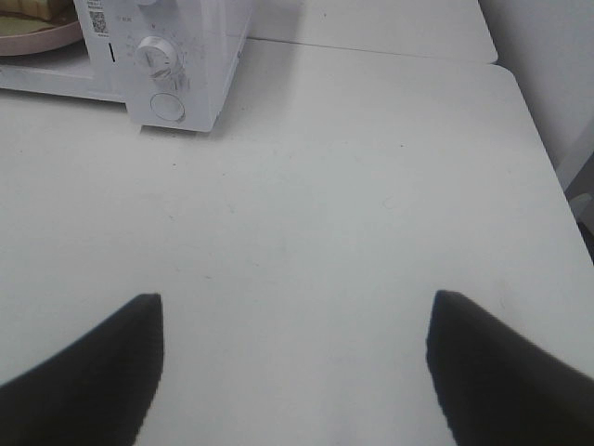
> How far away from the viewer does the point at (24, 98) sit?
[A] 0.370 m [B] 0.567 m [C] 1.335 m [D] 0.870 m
[B] 0.567 m
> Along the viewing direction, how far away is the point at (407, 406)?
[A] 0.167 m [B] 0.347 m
[B] 0.347 m
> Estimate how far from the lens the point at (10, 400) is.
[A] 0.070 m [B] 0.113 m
[A] 0.070 m
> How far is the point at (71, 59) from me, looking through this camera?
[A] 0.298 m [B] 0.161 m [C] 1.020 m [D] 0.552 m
[D] 0.552 m
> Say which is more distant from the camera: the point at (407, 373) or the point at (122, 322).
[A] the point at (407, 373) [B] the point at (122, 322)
[A] the point at (407, 373)
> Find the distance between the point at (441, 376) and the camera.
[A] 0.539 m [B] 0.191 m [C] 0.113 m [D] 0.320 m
[C] 0.113 m
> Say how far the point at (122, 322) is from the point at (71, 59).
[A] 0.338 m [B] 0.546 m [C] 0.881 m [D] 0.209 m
[B] 0.546 m
